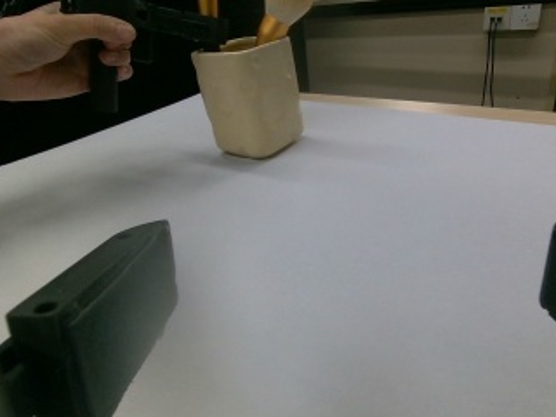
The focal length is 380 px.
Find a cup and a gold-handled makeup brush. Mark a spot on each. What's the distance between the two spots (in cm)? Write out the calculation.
Cup: pixel (247, 77), depth: about 34.7 cm
Gold-handled makeup brush: pixel (275, 18), depth: about 36.3 cm
Offset in the image plane: about 6.7 cm
Depth offset = 36.3 - 34.7 = 1.6 cm
Total distance = sqrt(offset in the image plane^2 + depth offset^2) = sqrt(6.7^2 + 1.6^2) = 6.9 cm
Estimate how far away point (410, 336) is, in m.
0.187
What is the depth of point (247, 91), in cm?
35.3
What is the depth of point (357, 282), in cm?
22.4
